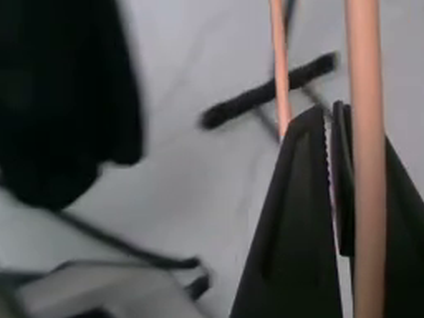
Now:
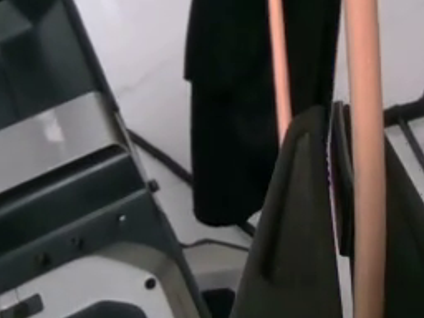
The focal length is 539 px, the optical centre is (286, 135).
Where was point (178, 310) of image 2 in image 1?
out of view
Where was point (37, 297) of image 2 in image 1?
out of view
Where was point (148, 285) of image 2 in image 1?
out of view
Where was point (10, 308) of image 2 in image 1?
out of view
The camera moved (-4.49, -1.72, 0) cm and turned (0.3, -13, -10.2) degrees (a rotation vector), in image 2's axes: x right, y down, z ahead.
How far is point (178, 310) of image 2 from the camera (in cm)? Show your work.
In image 1: out of view, so can't triangulate
Depth by eye ≈ 34.5 cm
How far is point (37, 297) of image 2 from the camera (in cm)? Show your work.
In image 1: out of view, so can't triangulate
Depth by eye ≈ 34.7 cm
